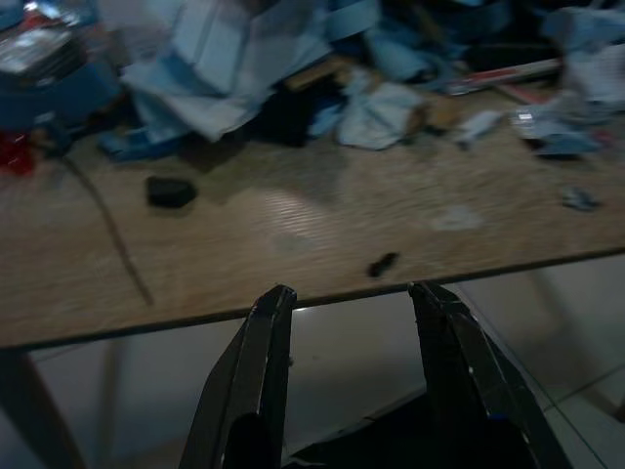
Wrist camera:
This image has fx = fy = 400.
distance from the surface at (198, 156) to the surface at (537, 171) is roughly 10.2 inches
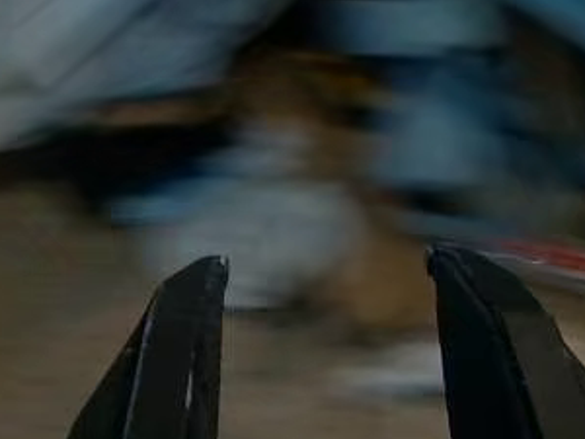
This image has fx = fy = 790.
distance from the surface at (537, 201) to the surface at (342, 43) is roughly 4.1 inches
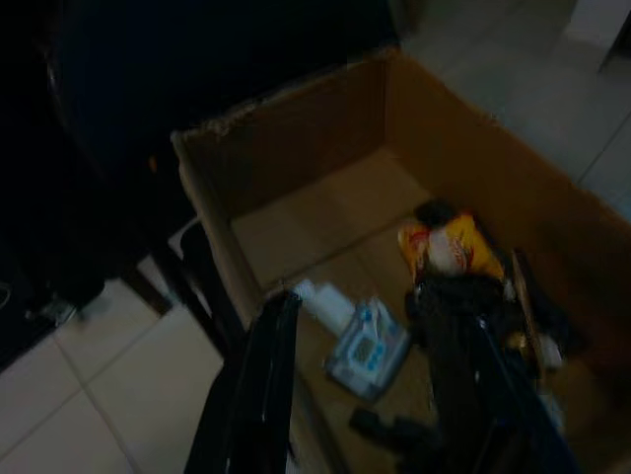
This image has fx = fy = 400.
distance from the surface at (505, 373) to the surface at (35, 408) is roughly 43.3 inches
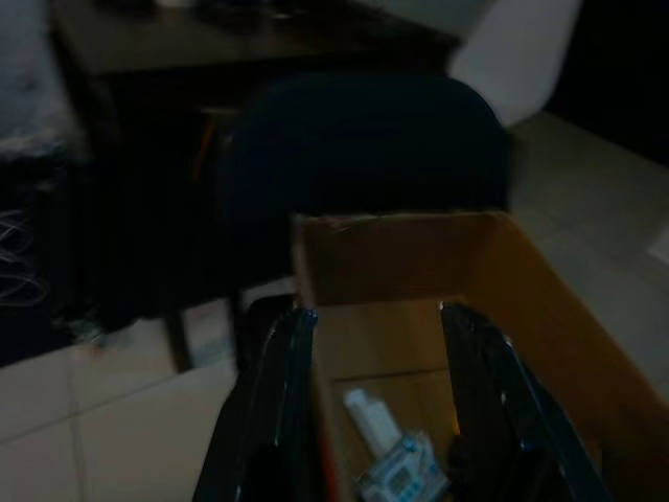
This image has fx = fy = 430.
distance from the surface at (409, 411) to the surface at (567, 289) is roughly 9.2 inches
